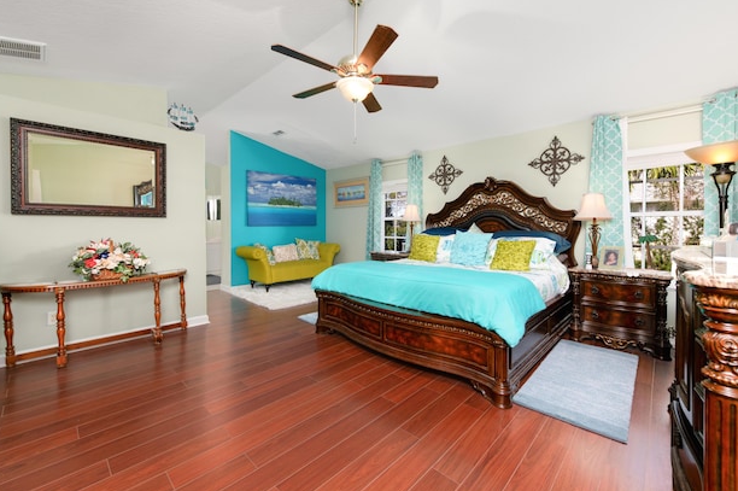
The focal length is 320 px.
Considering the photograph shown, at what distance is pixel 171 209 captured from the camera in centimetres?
384

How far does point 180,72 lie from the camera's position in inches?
140

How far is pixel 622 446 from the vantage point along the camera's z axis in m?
1.79

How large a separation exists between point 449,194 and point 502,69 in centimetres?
223

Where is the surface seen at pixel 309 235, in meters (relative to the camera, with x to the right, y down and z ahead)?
(-1.41, -0.23, 7.57)

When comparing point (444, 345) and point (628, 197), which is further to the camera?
point (628, 197)

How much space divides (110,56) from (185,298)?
2.59 metres

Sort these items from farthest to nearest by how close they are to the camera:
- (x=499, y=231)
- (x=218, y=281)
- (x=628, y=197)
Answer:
(x=218, y=281), (x=499, y=231), (x=628, y=197)

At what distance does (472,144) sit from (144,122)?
4.44m

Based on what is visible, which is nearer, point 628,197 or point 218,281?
point 628,197

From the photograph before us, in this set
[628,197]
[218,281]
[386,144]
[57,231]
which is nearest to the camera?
[57,231]

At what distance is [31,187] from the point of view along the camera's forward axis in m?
2.97

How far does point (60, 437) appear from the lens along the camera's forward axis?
1878 mm

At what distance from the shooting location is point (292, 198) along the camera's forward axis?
7178 mm

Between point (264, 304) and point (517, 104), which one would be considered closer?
point (517, 104)

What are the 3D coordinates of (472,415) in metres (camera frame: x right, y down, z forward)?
(0.67, 1.11, 2.10)

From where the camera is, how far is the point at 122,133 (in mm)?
3458

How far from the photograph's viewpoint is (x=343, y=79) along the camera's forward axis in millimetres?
2441

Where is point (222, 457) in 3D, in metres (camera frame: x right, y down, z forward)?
(-0.78, 1.12, 1.71)

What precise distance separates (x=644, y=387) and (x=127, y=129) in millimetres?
5383

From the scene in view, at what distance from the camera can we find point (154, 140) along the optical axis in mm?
3665

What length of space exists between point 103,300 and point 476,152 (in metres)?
5.20

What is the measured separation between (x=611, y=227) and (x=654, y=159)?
85cm
